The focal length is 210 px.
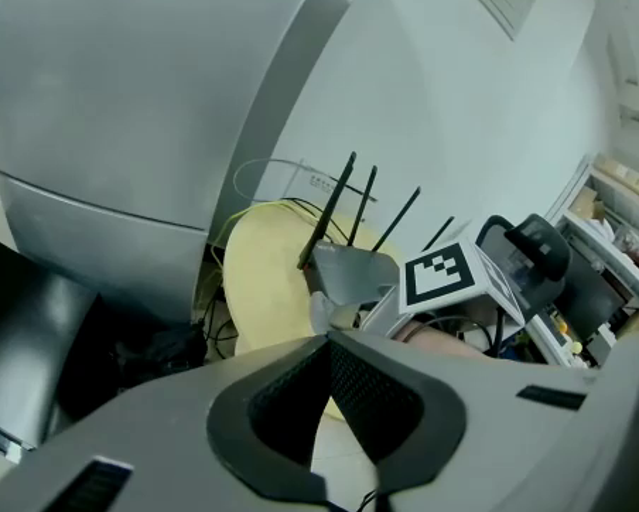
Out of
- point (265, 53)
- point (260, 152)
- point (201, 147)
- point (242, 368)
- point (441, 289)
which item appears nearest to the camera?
point (242, 368)

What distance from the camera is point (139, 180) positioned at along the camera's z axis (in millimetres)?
286

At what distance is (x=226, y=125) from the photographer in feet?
0.890

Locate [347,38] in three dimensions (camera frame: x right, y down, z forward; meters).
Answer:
(0.068, -0.581, 0.397)

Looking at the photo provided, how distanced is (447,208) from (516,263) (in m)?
0.450

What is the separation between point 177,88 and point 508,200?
1.311 m

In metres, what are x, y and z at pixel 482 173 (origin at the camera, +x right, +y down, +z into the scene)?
(0.692, -0.333, 0.713)

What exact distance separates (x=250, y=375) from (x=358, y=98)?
681 mm

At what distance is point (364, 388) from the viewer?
0.269 ft

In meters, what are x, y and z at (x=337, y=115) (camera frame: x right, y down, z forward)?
(0.049, -0.414, 0.544)

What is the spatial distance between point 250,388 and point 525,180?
4.345 ft

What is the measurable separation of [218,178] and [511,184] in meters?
1.198

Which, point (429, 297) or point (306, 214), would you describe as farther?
point (306, 214)

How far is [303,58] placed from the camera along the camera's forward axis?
0.433 m

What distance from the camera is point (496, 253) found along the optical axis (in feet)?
2.661

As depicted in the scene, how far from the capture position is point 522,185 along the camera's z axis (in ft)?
2.555

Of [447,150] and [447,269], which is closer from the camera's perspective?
[447,269]

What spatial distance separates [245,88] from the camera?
0.240m

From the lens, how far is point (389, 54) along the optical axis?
426 millimetres

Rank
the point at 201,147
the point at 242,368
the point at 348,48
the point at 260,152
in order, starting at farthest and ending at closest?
1. the point at 260,152
2. the point at 348,48
3. the point at 201,147
4. the point at 242,368

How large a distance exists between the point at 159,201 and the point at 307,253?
28.3cm

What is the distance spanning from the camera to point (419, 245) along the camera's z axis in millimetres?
938

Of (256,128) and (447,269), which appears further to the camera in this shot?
(256,128)
